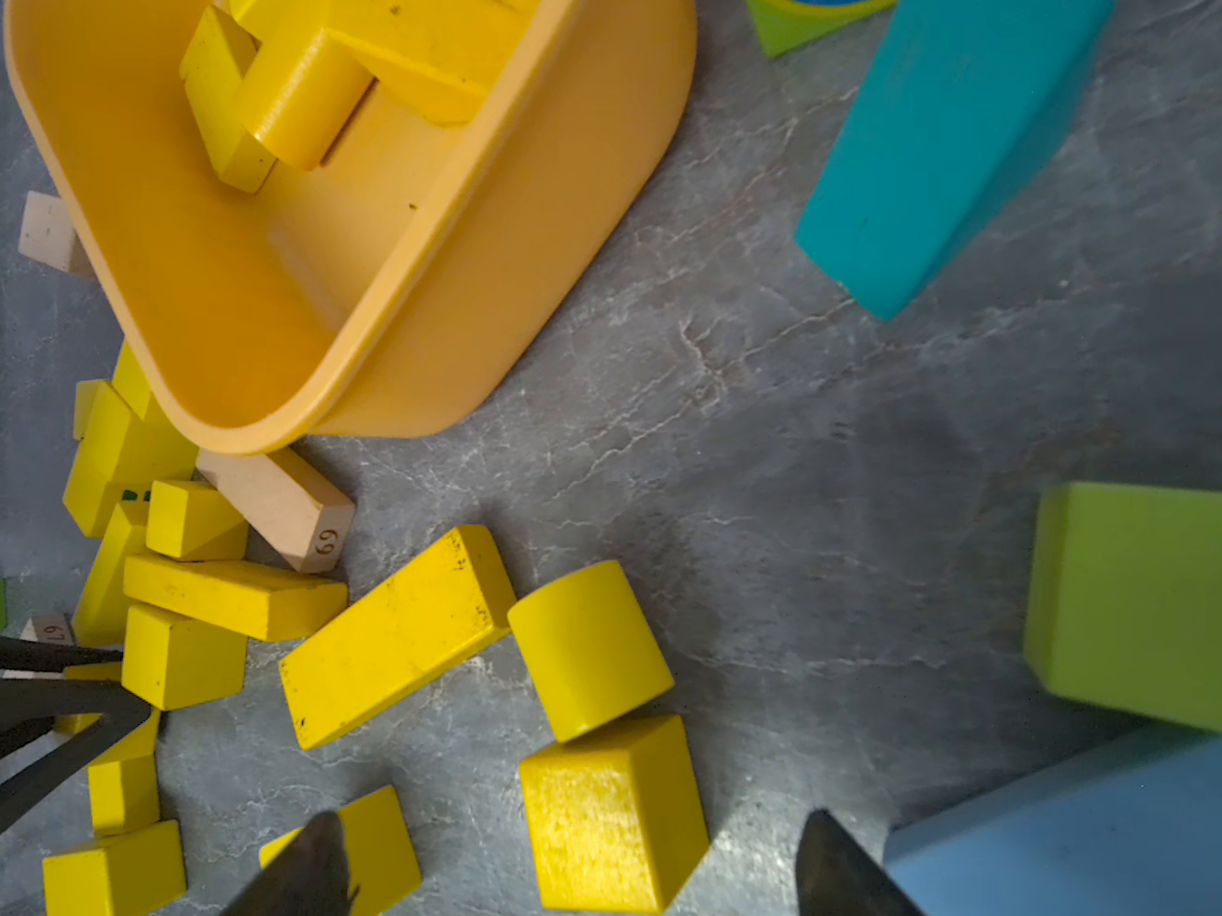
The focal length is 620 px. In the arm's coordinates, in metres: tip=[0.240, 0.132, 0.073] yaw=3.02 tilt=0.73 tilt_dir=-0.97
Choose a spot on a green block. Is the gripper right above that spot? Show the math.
Green block: pixel (1196, 614)
Going straight down, the gripper lands at: (668, 769)
Offset right in the image ≈ 0.080 m
Offset up in the image ≈ 0.037 m
Image right, in the arm's axes = (cos(yaw), sin(yaw)) = (cos(3.02), sin(3.02)) = (-0.993, 0.121)
Image up, in the arm's axes = (-sin(yaw), cos(yaw)) = (-0.121, -0.993)
Move = offset right · image right + offset up · image up = 0.080 · (-0.993, 0.121) + 0.037 · (-0.121, -0.993) = (-0.084, -0.027) m
New position = tip + move = (0.240, 0.132) + (-0.084, -0.027) = (0.156, 0.105) m
Length of the move = √((-0.084)² + (-0.027)²) = 0.088 m
Lined up (within 0.02 m)? 0.088 ≥ 0.02, so no
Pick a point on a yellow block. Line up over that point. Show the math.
Yellow block: pixel (612, 812)
Going straight down, the gripper lands at: (668, 769)
Offset right in the image ≈ -0.008 m
Offset up in the image ≈ -0.007 m
Image right, in the arm's axes = (cos(yaw), sin(yaw)) = (cos(3.02), sin(3.02)) = (-0.993, 0.121)
Image up, in the arm's axes = (-sin(yaw), cos(yaw)) = (-0.121, -0.993)
Move = offset right · image right + offset up · image up = -0.008 · (-0.993, 0.121) + (-0.007) · (-0.121, -0.993) = (0.009, 0.006) m
New position = tip + move = (0.240, 0.132) + (0.009, 0.006) = (0.249, 0.138) m
Length of the move = √(0.009² + 0.006²) = 0.011 m
Lined up before the move (within 0.02 m)? 0.011 < 0.02, so yes
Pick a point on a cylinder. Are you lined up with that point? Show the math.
Cylinder: pixel (590, 646)
Going straight down, the gripper lands at: (668, 769)
Offset right in the image ≈ -0.016 m
Offset up in the image ≈ 0.023 m
Image right, in the arm's axes = (cos(yaw), sin(yaw)) = (cos(3.02), sin(3.02)) = (-0.993, 0.121)
Image up, in the arm's axes = (-sin(yaw), cos(yaw)) = (-0.121, -0.993)
Move = offset right · image right + offset up · image up = -0.016 · (-0.993, 0.121) + 0.023 · (-0.121, -0.993) = (0.013, -0.025) m
New position = tip + move = (0.240, 0.132) + (0.013, -0.025) = (0.253, 0.107) m
Length of the move = √(0.013² + (-0.025)²) = 0.028 m
Lined up (within 0.02 m)? 0.028 ≥ 0.02, so no
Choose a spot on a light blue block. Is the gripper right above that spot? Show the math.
Light blue block: pixel (1139, 879)
Going straight down, the gripper lands at: (668, 769)
Offset right in the image ≈ 0.076 m
Offset up in the image ≈ -0.004 m
Image right, in the arm's axes = (cos(yaw), sin(yaw)) = (cos(3.02), sin(3.02)) = (-0.993, 0.121)
Image up, in the arm's axes = (-sin(yaw), cos(yaw)) = (-0.121, -0.993)
Move = offset right · image right + offset up · image up = 0.076 · (-0.993, 0.121) + (-0.004) · (-0.121, -0.993) = (-0.075, 0.013) m
New position = tip + move = (0.240, 0.132) + (-0.075, 0.013) = (0.165, 0.145) m
Length of the move = √((-0.075)² + 0.013²) = 0.076 m
Lined up (within 0.02 m)? 0.076 ≥ 0.02, so no
